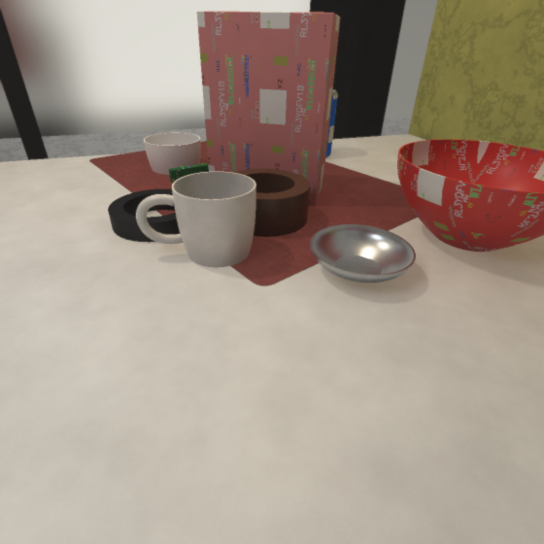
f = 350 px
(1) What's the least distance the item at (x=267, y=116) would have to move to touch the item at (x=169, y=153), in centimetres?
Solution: 6.4 centimeters.
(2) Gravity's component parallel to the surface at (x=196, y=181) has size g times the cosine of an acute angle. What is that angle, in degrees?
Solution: 0°.
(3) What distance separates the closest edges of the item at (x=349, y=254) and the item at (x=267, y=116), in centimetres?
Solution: 11.7 centimeters.
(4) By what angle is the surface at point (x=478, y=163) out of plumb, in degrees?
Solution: 22°.
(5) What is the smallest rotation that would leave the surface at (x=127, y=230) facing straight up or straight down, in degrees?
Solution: 90°.
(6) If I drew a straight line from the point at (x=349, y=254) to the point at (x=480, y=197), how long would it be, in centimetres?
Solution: 13.5 centimeters.
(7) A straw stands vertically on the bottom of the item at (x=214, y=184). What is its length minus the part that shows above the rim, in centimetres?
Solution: 7.2 centimeters.
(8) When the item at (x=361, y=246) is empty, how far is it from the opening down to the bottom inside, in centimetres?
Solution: 2.4 centimeters.
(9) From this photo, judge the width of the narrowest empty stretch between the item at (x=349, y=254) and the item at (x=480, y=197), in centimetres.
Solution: 4.0 centimeters.
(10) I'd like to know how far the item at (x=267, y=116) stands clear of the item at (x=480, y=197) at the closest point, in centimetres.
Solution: 9.9 centimeters.
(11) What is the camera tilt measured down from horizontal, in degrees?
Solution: 33°.
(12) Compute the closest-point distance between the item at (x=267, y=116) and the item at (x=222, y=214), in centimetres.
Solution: 12.0 centimeters.
